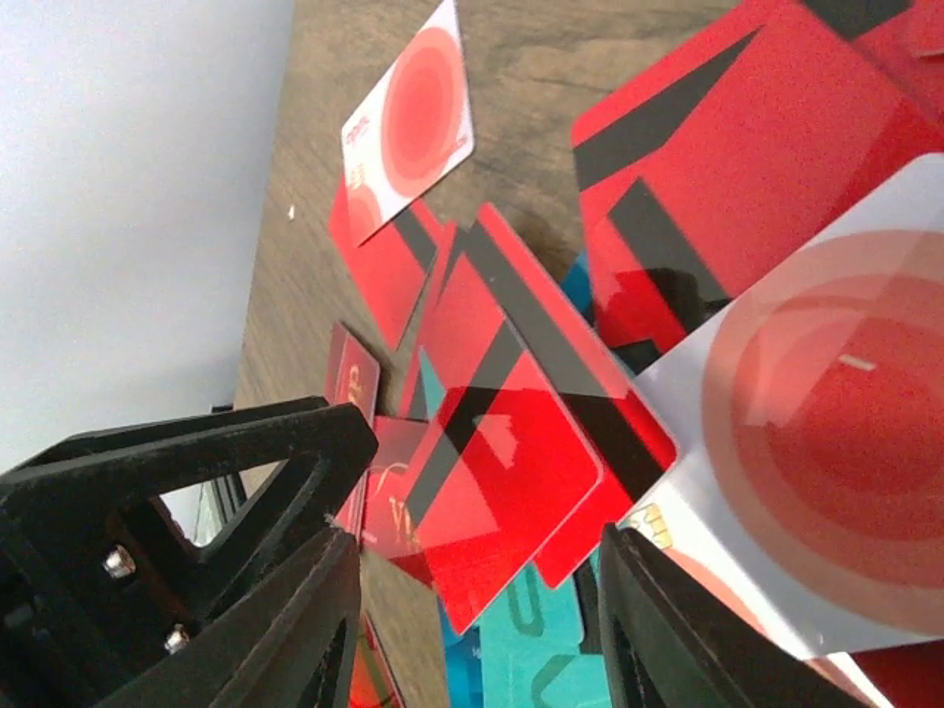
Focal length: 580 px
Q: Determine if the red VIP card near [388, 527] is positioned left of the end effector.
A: yep
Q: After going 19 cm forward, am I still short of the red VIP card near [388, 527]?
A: nope
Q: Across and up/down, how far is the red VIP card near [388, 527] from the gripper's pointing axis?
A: 3.3 cm left, 7.9 cm down
